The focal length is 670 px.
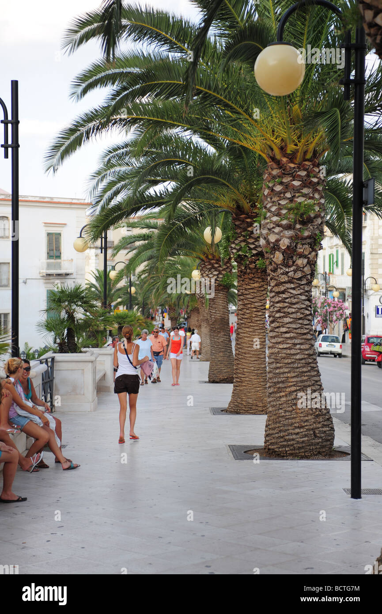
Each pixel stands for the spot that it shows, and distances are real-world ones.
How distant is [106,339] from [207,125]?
1473cm

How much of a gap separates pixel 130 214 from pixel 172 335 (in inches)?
278

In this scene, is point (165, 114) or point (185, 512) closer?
point (185, 512)

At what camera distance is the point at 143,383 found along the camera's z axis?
21.9 meters

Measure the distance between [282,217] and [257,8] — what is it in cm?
308

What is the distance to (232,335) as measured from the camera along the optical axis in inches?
2687

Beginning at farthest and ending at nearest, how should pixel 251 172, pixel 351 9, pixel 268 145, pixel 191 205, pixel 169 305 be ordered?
pixel 169 305 → pixel 191 205 → pixel 251 172 → pixel 268 145 → pixel 351 9

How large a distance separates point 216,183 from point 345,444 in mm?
5479

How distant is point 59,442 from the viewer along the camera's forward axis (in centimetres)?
866

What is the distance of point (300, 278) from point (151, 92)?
3.73 meters

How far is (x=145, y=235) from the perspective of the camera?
2734cm

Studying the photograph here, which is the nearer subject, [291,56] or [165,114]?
[291,56]

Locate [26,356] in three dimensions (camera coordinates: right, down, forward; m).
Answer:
(-3.74, 1.12, 15.30)

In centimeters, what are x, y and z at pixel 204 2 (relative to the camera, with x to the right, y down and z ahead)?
(15, -333, 736)

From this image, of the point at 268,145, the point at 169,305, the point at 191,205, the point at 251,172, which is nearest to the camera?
the point at 268,145

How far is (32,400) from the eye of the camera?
8727mm

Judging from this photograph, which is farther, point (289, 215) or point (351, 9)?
point (289, 215)

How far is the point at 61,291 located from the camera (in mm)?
15750

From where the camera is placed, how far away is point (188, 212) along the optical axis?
16188 mm

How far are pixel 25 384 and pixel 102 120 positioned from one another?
5.62 meters

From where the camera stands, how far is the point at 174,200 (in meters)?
12.1

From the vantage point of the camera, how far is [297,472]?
835 cm

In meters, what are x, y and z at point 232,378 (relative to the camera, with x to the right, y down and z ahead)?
(1.35, 2.31, 21.70)
